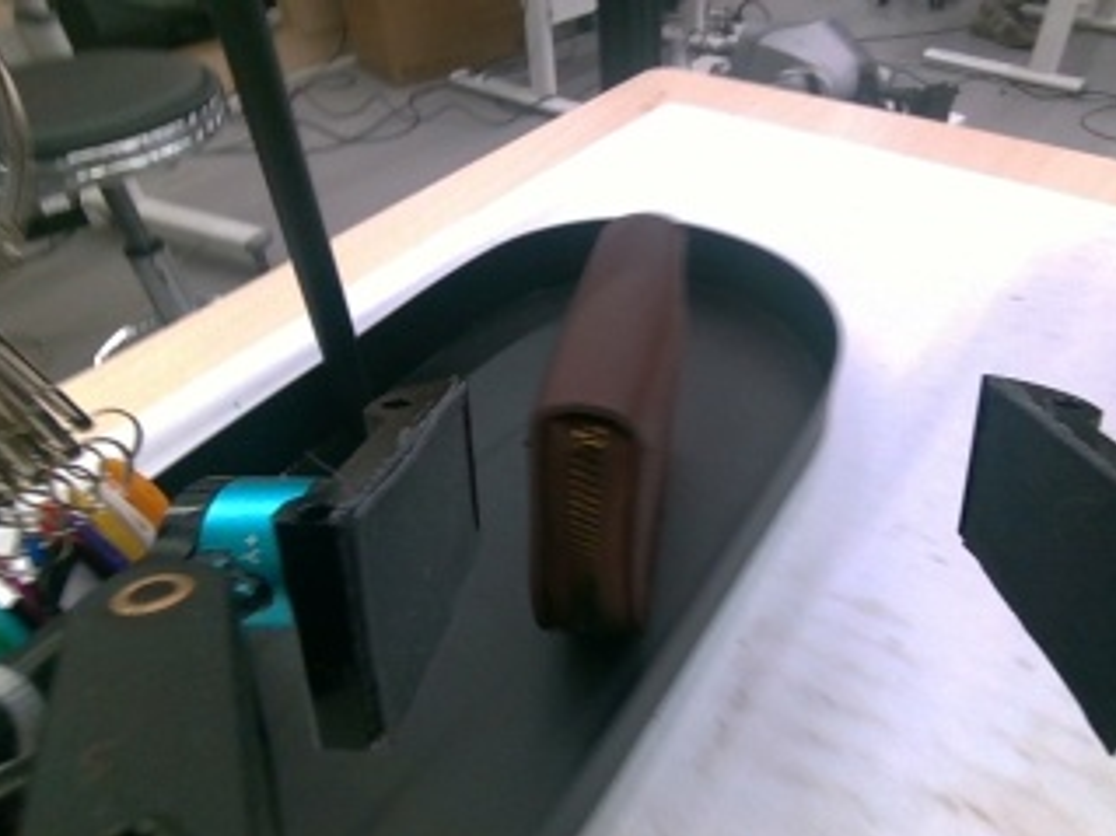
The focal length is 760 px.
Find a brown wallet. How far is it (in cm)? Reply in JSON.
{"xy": [606, 407], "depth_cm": 15.6}
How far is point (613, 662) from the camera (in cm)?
20.7
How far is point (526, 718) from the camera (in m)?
0.195
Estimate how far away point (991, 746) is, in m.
0.191
